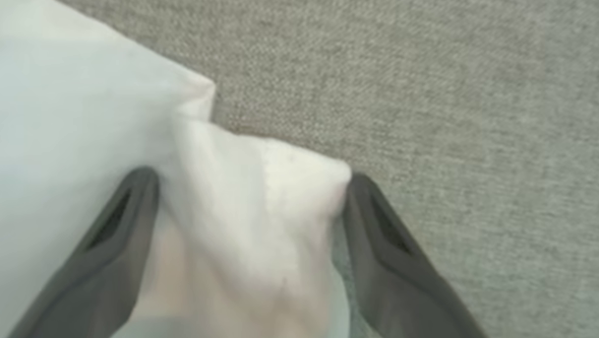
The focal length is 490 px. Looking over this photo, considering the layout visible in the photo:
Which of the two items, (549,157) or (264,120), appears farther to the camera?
(549,157)

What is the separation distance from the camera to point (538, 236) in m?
0.126

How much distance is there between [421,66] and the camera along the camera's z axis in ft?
0.346

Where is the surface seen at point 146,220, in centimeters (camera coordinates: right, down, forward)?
(-2.9, 1.0, 8.9)

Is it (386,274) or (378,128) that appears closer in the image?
(386,274)

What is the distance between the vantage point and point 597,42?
12.0cm

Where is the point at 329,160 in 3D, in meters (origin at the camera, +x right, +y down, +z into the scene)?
(0.006, -0.002, 0.101)

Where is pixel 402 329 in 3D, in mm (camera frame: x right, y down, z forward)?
(16, 25, 78)

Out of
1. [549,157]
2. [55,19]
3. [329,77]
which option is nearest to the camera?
[55,19]

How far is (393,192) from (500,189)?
0.027 m

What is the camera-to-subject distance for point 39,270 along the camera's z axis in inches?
3.46

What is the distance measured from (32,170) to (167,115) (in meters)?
0.027

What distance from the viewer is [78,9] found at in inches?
3.18

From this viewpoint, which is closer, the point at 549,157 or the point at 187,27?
the point at 187,27

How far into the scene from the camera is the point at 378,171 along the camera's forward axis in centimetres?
10.7

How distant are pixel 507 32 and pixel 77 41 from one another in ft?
0.296

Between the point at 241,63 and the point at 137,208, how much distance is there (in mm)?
34

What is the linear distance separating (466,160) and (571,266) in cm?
4.4

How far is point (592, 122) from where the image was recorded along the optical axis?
124 mm

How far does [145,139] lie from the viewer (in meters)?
0.090

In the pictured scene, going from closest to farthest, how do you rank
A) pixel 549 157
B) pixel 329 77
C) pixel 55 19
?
pixel 55 19 → pixel 329 77 → pixel 549 157

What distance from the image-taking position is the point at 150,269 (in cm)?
9.5

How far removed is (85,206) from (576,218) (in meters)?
0.115
